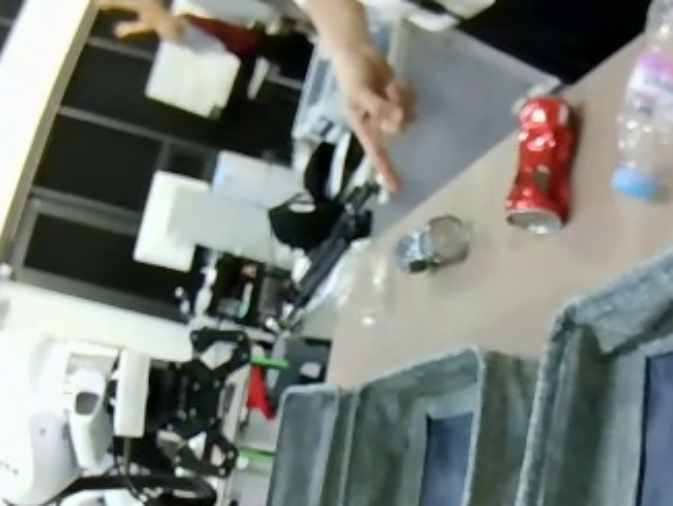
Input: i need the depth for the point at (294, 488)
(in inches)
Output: Roughly 44.5 in.
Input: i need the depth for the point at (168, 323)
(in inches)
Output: Roughly 207.4 in.
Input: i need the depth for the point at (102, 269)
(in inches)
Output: Roughly 202.6 in.
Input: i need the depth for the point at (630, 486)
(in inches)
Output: Roughly 18.3 in.
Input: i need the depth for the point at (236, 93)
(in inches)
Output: Roughly 206.6 in.
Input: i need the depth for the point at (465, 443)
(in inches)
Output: Roughly 28.5 in.
